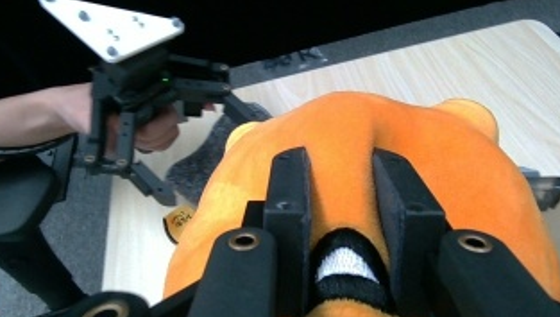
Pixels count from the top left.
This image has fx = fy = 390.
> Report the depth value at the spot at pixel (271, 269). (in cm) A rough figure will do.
6 cm.
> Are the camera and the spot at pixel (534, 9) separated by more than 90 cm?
Yes.
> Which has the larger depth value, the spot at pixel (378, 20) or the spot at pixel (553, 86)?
The spot at pixel (378, 20).
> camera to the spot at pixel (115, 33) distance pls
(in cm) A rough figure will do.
28 cm.
